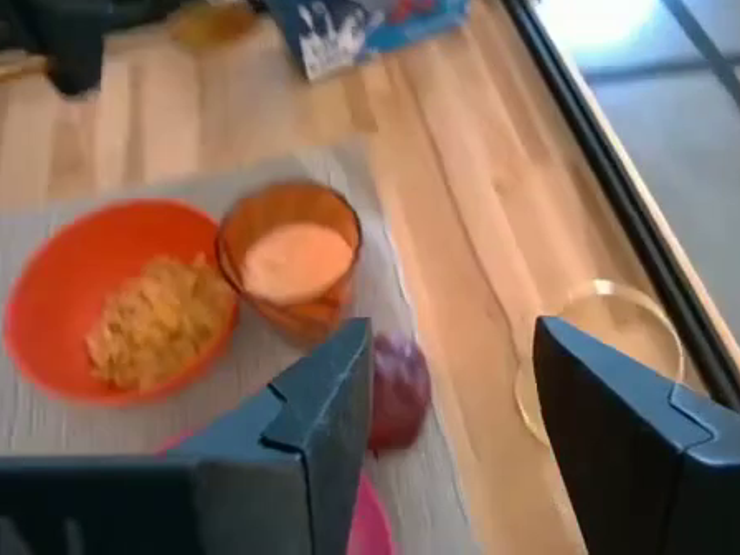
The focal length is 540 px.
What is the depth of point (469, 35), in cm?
60.7
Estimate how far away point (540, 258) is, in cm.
46.3
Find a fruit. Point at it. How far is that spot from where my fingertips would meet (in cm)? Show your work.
Where the fingertips would meet: pixel (458, 349), depth ≈ 10.9 cm
Fruit: pixel (397, 380), depth ≈ 34.8 cm
Forward = object depth − fingertip depth = 34.8 − 10.9 = 23.9 cm
Right of the fingertips ≈ -1.6 cm
Down from the fingertips ≈ 6.1 cm
Distance = √(forward² + right² + down²) = √(23.9² + (-1.6)² + 6.1²) = 24.7 cm
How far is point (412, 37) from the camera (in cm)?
59.1
